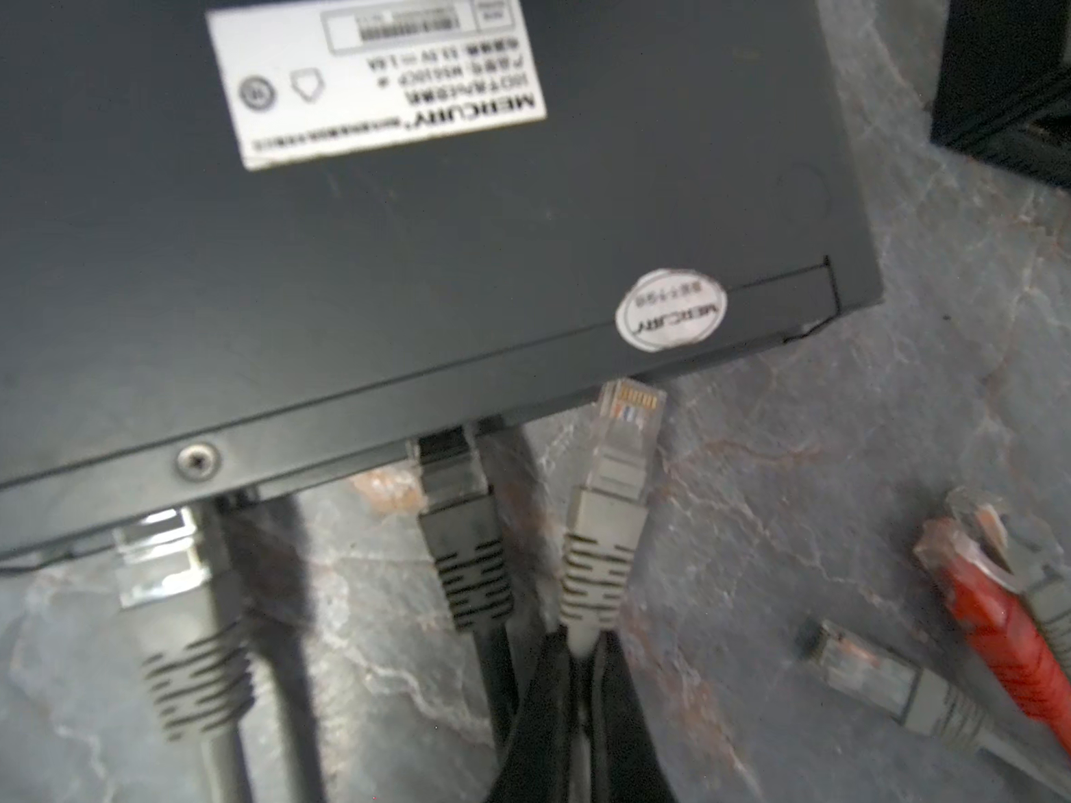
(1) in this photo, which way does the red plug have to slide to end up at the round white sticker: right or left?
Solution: Left.
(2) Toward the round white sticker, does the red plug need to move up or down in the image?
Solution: Up.
